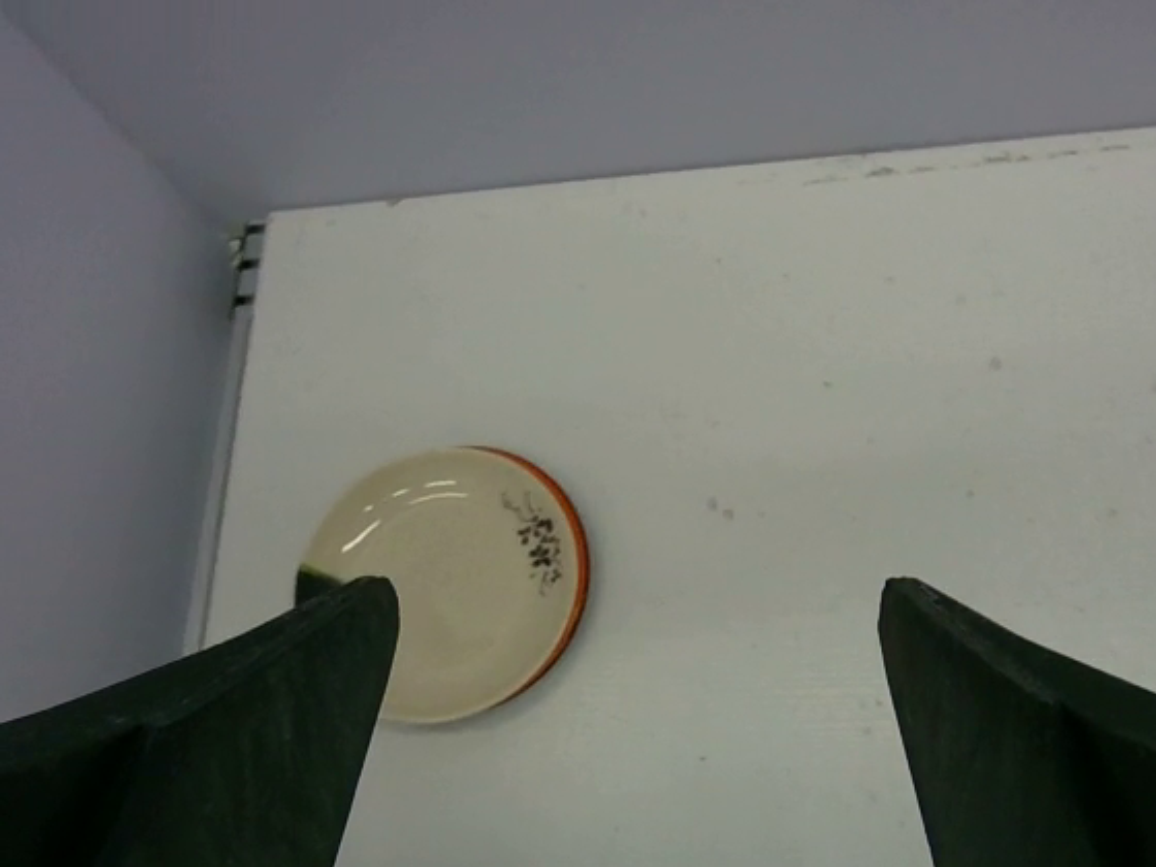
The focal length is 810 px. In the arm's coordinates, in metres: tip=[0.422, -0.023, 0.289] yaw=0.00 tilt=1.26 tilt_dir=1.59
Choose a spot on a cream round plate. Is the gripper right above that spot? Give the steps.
Cream round plate: at (469, 527)
Going straight down, the gripper lands at: (706, 741)
Offset right in the picture ≈ -0.127 m
Offset up in the picture ≈ 0.115 m
Picture right, in the arm's axes = (cos(yaw), sin(yaw)) = (cos(0.00), sin(0.00)) = (1.000, 0.000)
Picture up, in the arm's axes = (-sin(yaw), cos(yaw)) = (0.000, 1.000)
Move = offset right × picture right + offset up × picture up = -0.127 × (1.000, 0.000) + 0.115 × (0.000, 1.000) = (-0.127, 0.115) m
Goal = tip + move = (0.422, -0.023) + (-0.127, 0.115) = (0.295, 0.092) m
Distance to move = √((-0.127)² + 0.115²) = 0.171 m
Lined up (within 0.02 m)? 0.171 ≥ 0.02, so no
